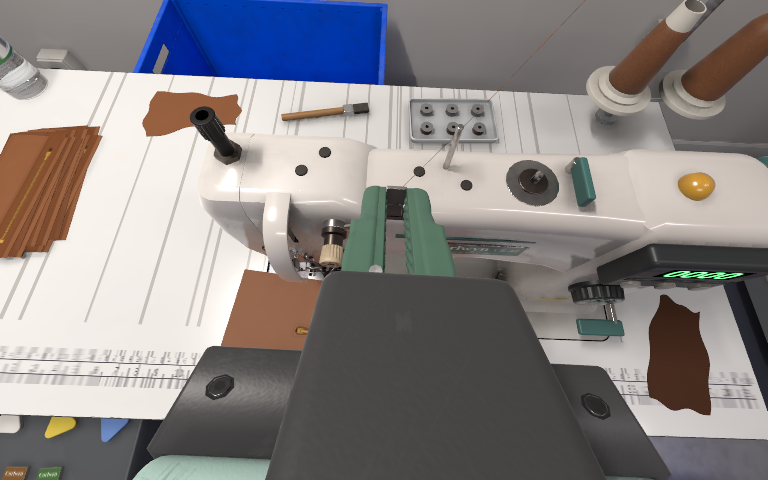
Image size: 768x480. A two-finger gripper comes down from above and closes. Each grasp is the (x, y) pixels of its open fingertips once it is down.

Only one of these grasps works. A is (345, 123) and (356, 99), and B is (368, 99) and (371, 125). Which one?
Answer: A

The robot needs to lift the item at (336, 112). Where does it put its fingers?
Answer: [[337, 99], [337, 126]]

